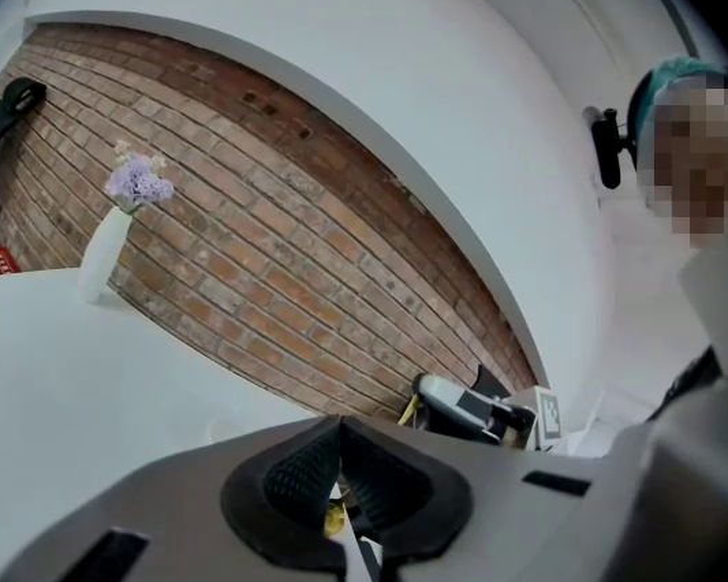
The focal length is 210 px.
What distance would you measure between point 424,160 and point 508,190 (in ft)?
1.14

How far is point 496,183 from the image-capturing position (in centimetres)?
56.5

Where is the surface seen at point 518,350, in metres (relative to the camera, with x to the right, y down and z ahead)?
(0.840, 0.297, 0.969)

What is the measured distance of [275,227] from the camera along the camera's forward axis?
48.9 centimetres

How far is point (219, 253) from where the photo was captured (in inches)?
17.35

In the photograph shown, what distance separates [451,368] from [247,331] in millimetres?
755

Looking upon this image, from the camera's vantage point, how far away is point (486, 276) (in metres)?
0.68

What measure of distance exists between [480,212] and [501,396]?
63.3 centimetres

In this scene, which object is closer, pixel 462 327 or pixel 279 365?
pixel 279 365

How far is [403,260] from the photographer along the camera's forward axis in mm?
635

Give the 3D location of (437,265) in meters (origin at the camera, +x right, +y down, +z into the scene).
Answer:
(0.247, -0.087, 0.686)

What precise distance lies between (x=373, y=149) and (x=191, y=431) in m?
0.75

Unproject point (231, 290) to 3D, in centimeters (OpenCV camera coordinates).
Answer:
(-33.1, -0.8, 45.8)

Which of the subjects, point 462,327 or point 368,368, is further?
point 462,327

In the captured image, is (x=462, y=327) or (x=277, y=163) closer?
(x=277, y=163)

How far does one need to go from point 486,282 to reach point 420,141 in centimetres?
51.1

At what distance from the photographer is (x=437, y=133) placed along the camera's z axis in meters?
0.47

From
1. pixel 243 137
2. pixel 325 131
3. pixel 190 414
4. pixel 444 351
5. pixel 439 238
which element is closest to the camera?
pixel 190 414

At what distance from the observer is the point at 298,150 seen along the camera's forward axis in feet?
1.61

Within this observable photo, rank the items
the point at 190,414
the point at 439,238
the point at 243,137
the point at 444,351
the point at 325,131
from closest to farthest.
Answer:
1. the point at 190,414
2. the point at 243,137
3. the point at 325,131
4. the point at 439,238
5. the point at 444,351

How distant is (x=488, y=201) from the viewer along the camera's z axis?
0.56m

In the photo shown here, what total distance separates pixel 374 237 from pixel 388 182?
175 millimetres

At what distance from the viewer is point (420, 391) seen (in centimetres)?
19.1
